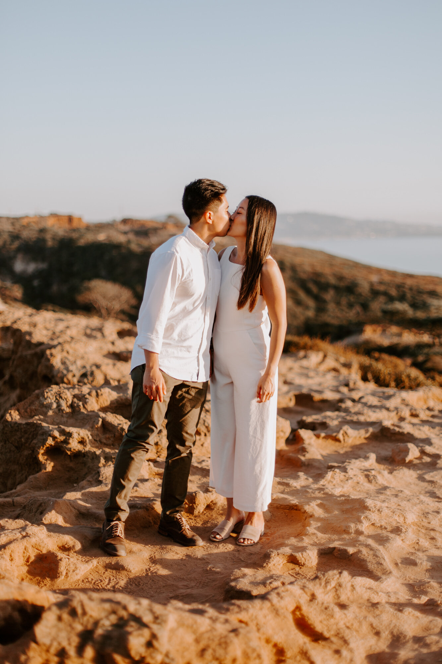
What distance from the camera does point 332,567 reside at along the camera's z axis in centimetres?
248

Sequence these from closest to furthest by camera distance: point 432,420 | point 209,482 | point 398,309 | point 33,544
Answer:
point 33,544 < point 209,482 < point 432,420 < point 398,309

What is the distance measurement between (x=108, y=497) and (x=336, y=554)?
58.9 inches

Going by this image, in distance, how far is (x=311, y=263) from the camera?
3578cm

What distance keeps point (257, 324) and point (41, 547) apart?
65.2 inches

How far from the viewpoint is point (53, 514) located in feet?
8.97

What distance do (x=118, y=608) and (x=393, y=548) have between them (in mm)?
1747

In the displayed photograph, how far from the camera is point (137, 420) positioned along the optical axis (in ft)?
8.77

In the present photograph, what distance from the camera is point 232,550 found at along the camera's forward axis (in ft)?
8.93

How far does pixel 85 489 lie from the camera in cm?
320

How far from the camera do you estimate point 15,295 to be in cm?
2755

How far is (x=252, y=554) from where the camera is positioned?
2.67 m

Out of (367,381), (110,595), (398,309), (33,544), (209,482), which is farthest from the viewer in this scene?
(398,309)

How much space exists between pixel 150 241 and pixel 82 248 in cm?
631

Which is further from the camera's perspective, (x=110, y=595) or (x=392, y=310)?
(x=392, y=310)

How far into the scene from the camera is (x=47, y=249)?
39.2 metres

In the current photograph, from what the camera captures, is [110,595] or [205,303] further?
[205,303]

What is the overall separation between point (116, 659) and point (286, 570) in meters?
1.16

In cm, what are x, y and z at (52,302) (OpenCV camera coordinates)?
(-1158, -204, 3294)

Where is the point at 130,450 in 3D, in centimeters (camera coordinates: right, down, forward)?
(-50, 65, 265)

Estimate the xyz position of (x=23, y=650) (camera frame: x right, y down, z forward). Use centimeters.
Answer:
(-63, 102, 153)

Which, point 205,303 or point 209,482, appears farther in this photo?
point 209,482

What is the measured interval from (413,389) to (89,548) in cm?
555
